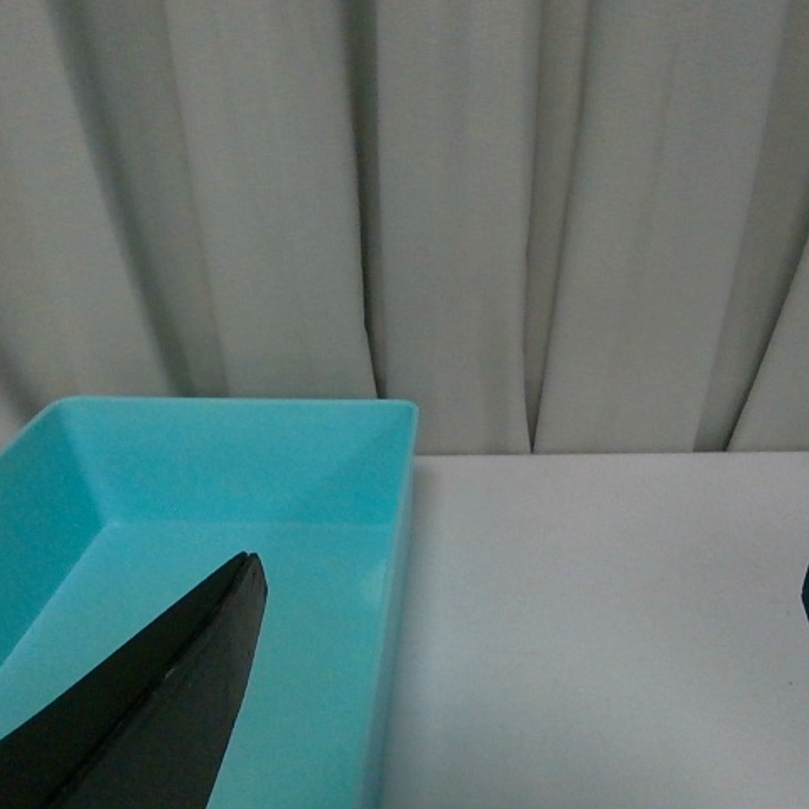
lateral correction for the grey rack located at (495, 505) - Not in view
